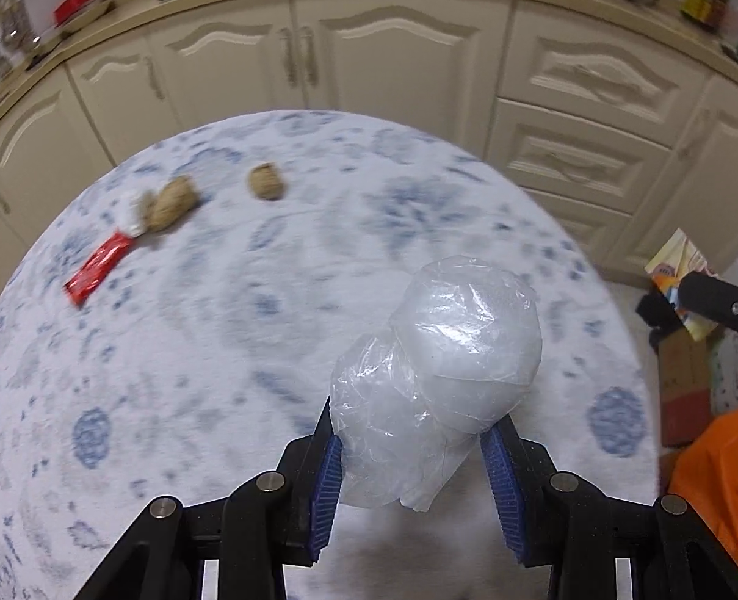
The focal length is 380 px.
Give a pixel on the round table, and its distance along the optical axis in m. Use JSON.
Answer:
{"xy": [168, 375], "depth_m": 0.216}

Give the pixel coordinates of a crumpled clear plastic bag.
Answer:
(443,375)

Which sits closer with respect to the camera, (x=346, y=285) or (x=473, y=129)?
(x=346, y=285)

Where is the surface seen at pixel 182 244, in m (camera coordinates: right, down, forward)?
(-0.146, -0.044, 0.268)

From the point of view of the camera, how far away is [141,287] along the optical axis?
25.2cm

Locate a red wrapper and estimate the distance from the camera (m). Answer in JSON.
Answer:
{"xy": [95, 277], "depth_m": 0.255}

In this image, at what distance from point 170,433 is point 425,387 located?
0.181m

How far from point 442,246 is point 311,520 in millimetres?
203

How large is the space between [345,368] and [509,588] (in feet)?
0.478

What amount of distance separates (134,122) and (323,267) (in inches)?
42.52

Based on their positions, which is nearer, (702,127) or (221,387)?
(221,387)

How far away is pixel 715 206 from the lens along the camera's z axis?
0.634m

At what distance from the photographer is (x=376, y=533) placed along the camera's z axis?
15.9 cm

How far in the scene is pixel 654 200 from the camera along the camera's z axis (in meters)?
0.714

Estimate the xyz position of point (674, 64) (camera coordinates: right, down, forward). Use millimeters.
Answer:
(544, -454, 424)

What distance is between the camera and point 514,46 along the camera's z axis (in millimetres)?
541

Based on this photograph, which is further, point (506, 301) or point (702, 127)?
point (702, 127)

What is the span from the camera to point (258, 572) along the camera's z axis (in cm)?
5.2

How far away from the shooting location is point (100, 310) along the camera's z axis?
0.246m

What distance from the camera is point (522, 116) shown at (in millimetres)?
668
